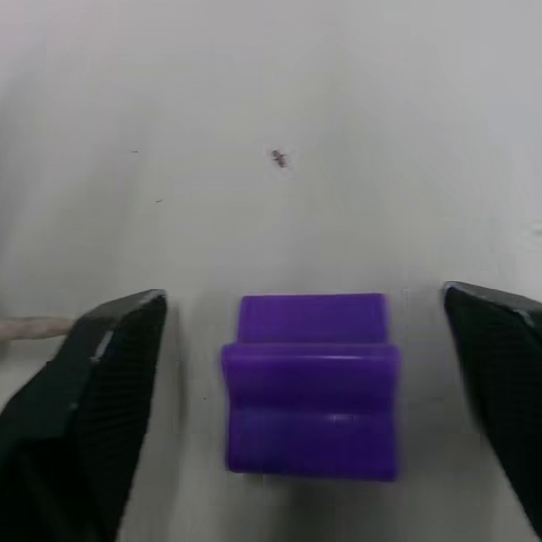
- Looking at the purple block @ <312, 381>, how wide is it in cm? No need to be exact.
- 3cm
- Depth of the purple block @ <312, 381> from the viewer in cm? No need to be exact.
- 8cm
